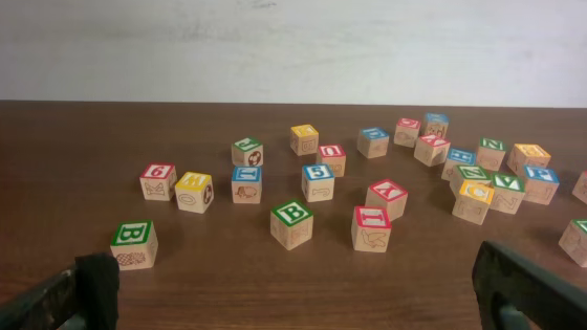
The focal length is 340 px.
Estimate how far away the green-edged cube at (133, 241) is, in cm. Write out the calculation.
Physical size ≈ 4.0 cm
Edge pixels: (131, 222), (136, 268)
Apparent size = √((136 - 131)² + (268 - 222)²) = 46 px
Depth = focal length · physical size / apparent size = 340 · 4.0 / 46 = 29.6 cm
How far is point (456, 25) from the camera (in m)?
0.549
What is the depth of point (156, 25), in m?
0.552
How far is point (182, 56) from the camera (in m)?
0.577
